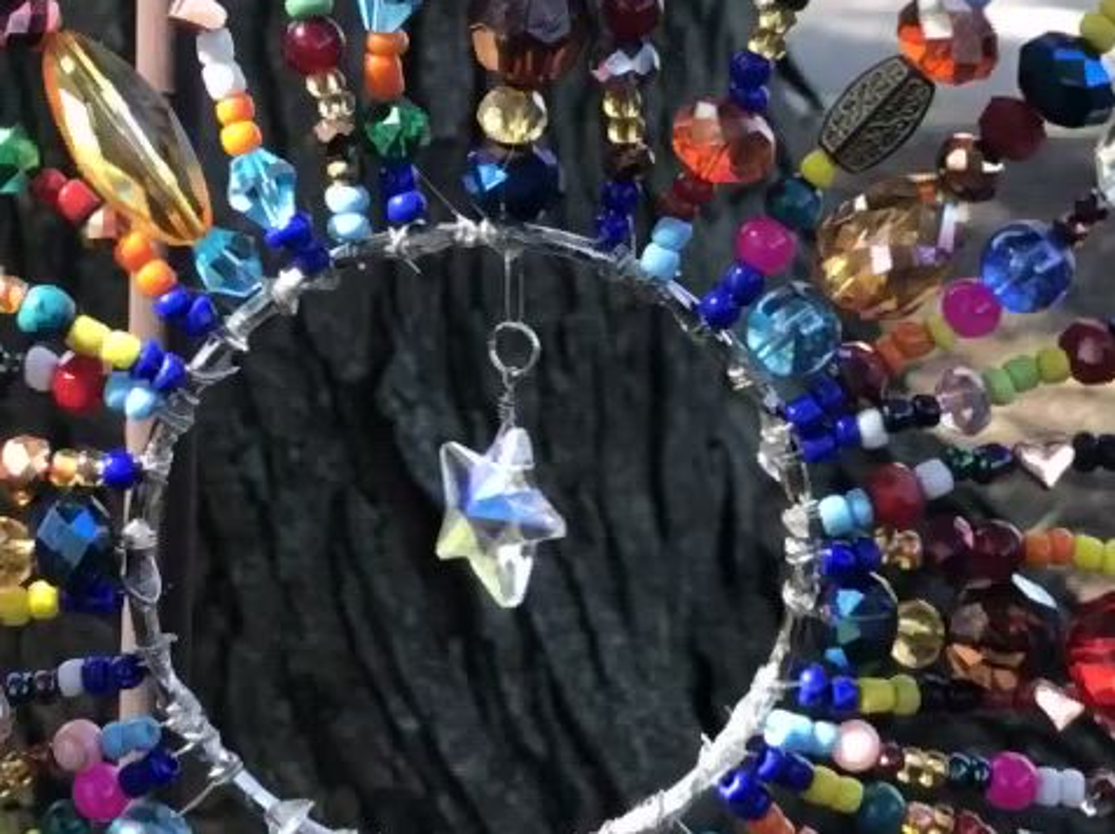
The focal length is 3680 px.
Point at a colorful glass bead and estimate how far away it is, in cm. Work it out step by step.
Position in the image: (125, 139)
Endpoints: (50, 38), (199, 237)
Apparent size = √((199 − 50)² + (237 − 38)²) = 249 px
Physical size ≈ 3.0 cm
Distance = focal length × physical size ÷ apparent size = 3680 × 3.0 ÷ 249 = 44.3 cm
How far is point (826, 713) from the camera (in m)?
0.453
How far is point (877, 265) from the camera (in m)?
0.454
